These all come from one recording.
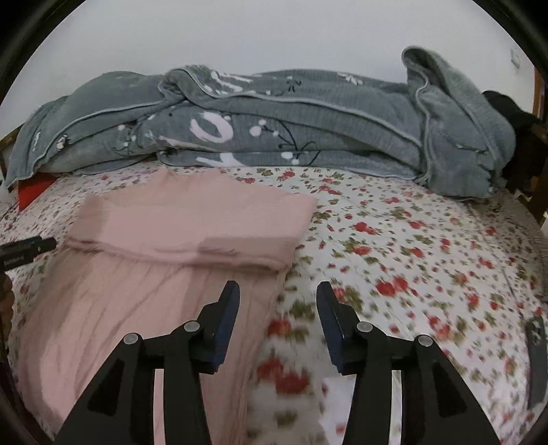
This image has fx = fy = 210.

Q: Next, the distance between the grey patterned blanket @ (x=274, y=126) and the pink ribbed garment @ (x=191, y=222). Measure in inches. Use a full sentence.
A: In the real scene, the grey patterned blanket @ (x=274, y=126) and the pink ribbed garment @ (x=191, y=222) are separated by 10.0 inches, point to point.
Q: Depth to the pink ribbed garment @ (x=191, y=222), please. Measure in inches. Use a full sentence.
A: The camera's distance to the pink ribbed garment @ (x=191, y=222) comes out to 9.6 inches.
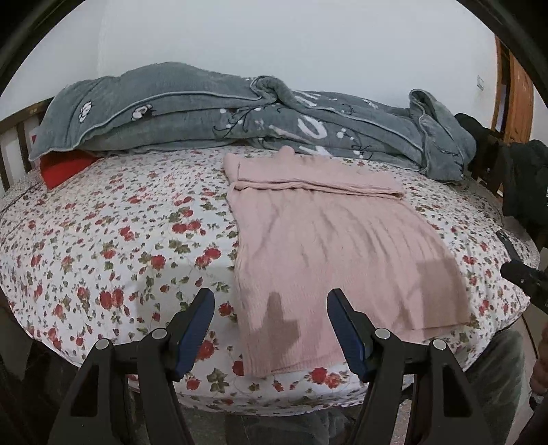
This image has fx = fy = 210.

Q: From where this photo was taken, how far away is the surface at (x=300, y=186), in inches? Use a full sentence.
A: The surface at (x=300, y=186) lies at roughly 14.7 inches from the camera.
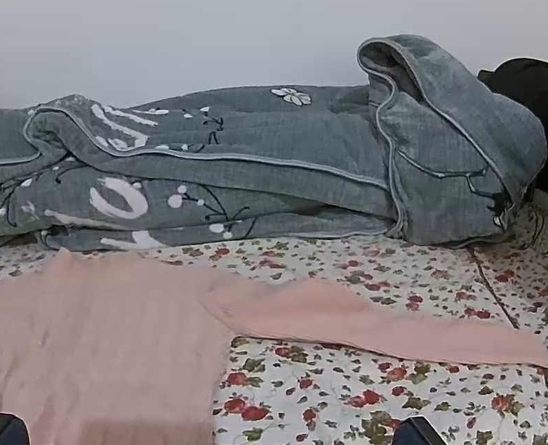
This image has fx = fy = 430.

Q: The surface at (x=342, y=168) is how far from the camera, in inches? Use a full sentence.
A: The surface at (x=342, y=168) lies at roughly 27.3 inches from the camera.
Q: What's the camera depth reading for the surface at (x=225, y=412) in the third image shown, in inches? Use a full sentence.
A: The camera sees the surface at (x=225, y=412) in the third image shown at a depth of 13.6 inches.
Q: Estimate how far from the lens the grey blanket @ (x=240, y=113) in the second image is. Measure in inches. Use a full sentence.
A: Relative to the camera, the grey blanket @ (x=240, y=113) in the second image sits at a depth of 21.1 inches.
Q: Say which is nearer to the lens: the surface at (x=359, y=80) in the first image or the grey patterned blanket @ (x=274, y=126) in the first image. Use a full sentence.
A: In the comparison between the surface at (x=359, y=80) in the first image and the grey patterned blanket @ (x=274, y=126) in the first image, the closer to the camera is the grey patterned blanket @ (x=274, y=126) in the first image.
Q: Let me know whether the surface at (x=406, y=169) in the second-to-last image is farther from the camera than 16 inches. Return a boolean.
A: true
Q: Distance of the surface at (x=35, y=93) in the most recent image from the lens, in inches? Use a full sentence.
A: The depth at the surface at (x=35, y=93) in the most recent image is 34.6 inches.
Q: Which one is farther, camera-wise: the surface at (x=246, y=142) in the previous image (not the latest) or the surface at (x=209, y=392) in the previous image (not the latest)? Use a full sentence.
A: Depth comparison of the surface at (x=246, y=142) in the previous image (not the latest) and the surface at (x=209, y=392) in the previous image (not the latest): the farther is the surface at (x=246, y=142) in the previous image (not the latest).
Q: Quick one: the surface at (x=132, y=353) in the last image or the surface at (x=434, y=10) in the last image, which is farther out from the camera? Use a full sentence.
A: Of the surface at (x=434, y=10) in the last image and the surface at (x=132, y=353) in the last image, the more remote from the camera is the surface at (x=434, y=10) in the last image.
